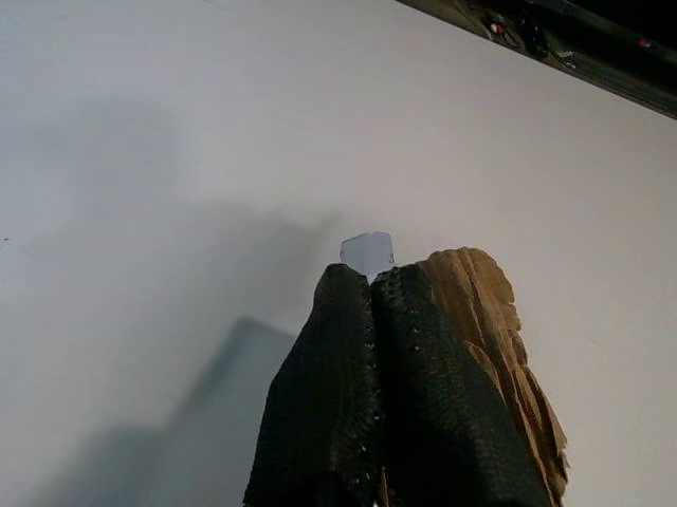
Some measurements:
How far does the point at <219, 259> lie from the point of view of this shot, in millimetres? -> Around 189 mm
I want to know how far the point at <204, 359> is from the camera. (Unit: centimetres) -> Around 15.9 cm
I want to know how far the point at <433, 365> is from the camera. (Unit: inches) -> Around 2.5 in
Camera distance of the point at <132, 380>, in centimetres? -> Around 14.5 cm
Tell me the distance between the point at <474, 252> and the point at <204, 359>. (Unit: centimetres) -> Around 10.5 cm
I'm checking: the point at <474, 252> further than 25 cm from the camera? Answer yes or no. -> No
